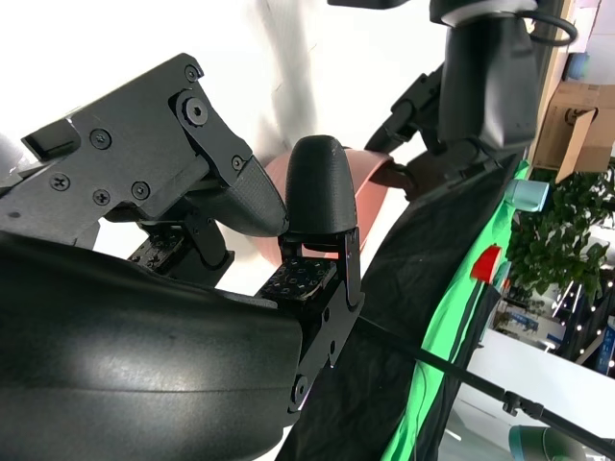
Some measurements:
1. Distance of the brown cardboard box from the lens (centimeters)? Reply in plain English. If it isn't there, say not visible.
Its depth is about 140.2cm.
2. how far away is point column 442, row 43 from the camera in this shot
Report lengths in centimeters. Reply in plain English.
Roughly 61.4cm.
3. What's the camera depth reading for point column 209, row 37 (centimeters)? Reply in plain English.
That's 25.3cm.
